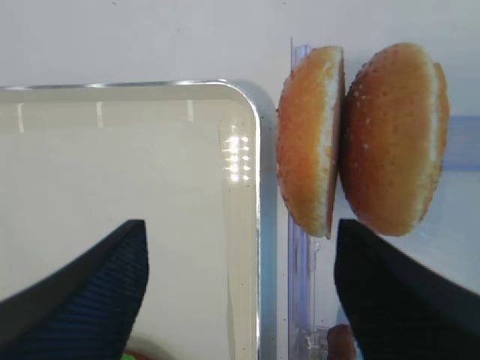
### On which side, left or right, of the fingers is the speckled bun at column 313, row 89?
right

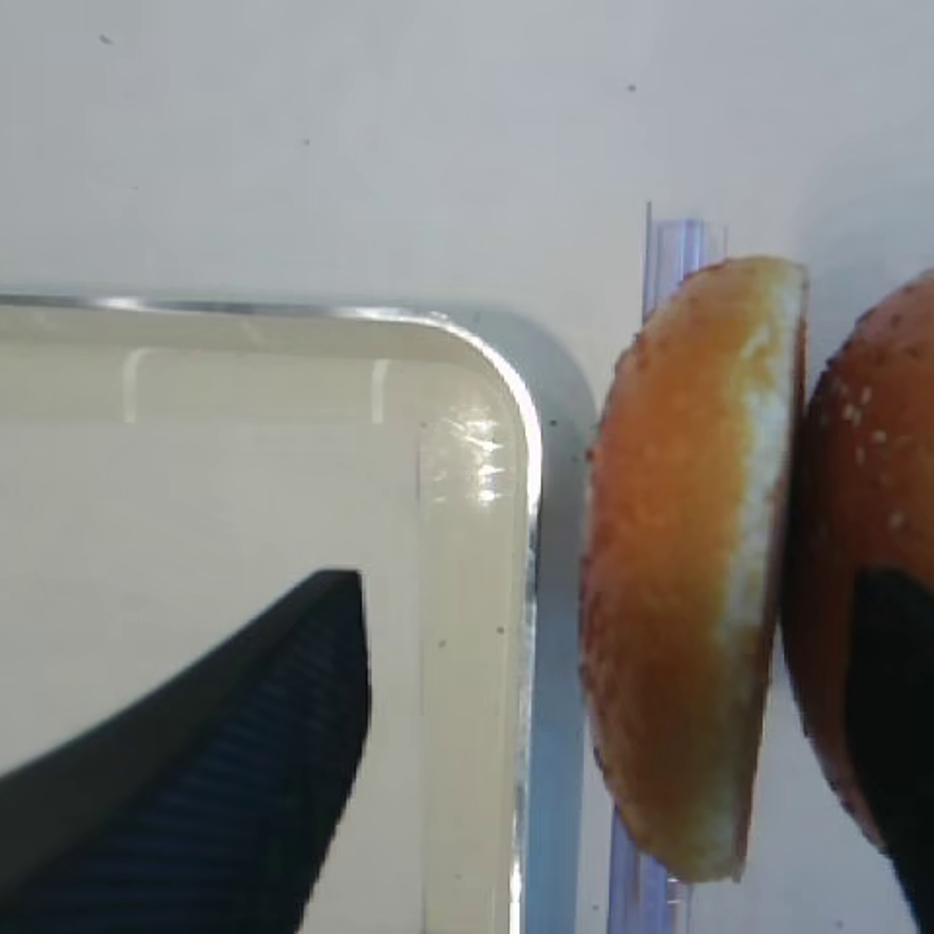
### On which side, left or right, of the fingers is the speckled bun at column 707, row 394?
right

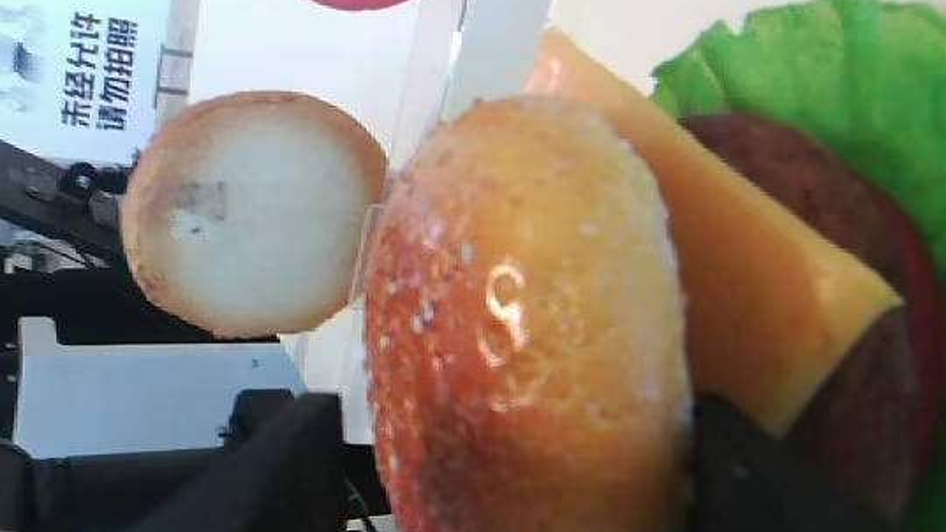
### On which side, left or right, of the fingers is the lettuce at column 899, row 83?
right

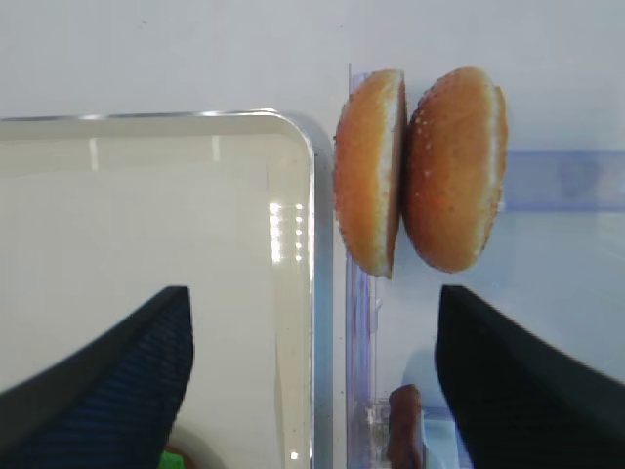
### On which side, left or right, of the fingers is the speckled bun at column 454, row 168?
right

